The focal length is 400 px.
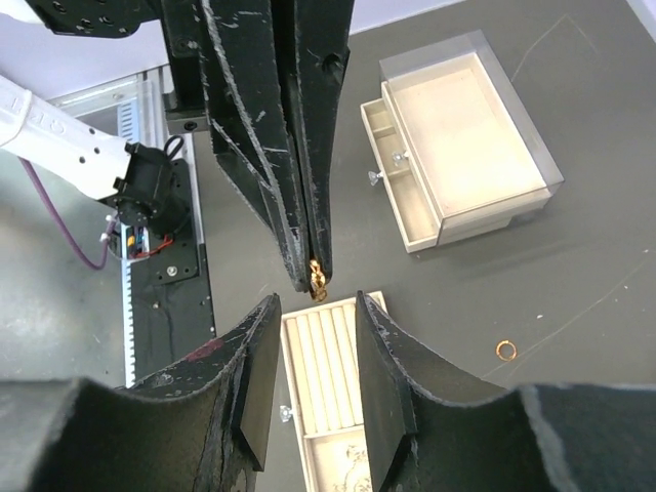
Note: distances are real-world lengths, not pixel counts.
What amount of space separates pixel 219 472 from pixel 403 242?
0.487m

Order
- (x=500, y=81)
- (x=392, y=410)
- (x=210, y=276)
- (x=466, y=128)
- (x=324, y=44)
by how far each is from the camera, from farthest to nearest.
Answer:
1. (x=210, y=276)
2. (x=466, y=128)
3. (x=500, y=81)
4. (x=324, y=44)
5. (x=392, y=410)

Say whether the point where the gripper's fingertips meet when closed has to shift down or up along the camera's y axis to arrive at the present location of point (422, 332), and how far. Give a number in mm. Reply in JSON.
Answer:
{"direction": "down", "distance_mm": 82}

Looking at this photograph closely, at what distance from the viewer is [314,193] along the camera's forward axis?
0.478 ft

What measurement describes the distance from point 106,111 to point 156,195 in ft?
1.087

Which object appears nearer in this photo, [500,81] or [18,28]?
[500,81]

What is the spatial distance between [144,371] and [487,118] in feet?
1.843

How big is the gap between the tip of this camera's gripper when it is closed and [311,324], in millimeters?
363

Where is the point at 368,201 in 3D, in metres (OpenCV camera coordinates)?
(0.057, -0.067, 0.563)

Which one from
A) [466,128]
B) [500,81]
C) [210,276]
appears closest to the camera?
[500,81]

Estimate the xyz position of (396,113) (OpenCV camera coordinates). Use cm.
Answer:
(9.2, -18.3, 54.0)

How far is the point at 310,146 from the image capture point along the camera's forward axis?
14.1 cm

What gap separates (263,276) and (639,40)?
0.641 meters

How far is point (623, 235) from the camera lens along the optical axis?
0.493m

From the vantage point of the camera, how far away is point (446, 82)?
21.83 inches

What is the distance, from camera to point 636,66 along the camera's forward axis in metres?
0.568

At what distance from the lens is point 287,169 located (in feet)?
0.462

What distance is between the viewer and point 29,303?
594 millimetres

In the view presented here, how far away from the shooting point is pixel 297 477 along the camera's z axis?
1.514ft

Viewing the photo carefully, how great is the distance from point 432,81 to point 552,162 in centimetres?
21.3

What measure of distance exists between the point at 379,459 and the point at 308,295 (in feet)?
1.464

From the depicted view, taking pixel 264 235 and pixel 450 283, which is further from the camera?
pixel 264 235

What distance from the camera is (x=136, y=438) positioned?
0.040m

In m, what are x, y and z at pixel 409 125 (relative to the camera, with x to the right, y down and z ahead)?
(0.110, -0.167, 0.541)

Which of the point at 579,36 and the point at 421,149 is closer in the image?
the point at 421,149

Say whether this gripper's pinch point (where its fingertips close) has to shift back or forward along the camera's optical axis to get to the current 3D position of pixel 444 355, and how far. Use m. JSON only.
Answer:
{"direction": "forward", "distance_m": 0.333}

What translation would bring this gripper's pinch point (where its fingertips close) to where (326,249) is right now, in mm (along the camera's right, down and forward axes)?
(3, -20, 3)
